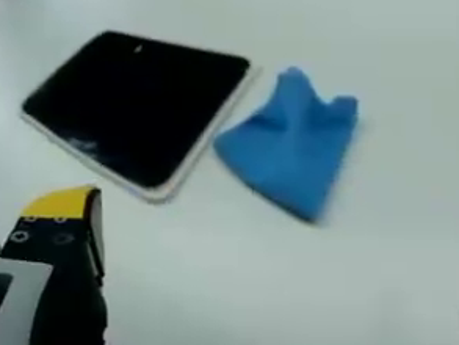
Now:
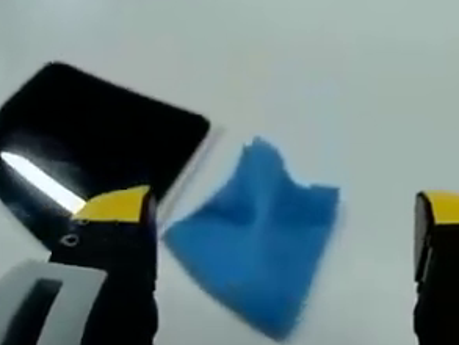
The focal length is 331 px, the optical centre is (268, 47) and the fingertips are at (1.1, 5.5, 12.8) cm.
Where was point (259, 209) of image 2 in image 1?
[292, 120]
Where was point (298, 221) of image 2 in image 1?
[325, 127]
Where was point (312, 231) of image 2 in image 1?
[337, 135]
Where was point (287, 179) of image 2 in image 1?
[314, 97]
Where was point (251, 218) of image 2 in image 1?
[285, 127]
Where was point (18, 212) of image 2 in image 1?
[80, 146]
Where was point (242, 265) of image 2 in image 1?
[277, 163]
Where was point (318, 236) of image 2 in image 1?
[342, 138]
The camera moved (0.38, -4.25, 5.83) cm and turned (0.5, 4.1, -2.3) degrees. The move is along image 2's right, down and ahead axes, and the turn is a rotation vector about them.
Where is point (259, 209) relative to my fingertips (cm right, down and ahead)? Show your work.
Match in image 1: (292, 120)
Lens distortion: too large to triangulate
Estimated depth ~ 18.2 cm
Right of the camera ~ -0.5 cm
Down from the camera ~ 9.7 cm
From the fingertips = (right, down, depth) - fingertips = (-0.5, 9.7, 18.2) - (1.1, 5.5, 12.8) = (-1.6, 4.2, 5.4) cm
Between the fingers? no
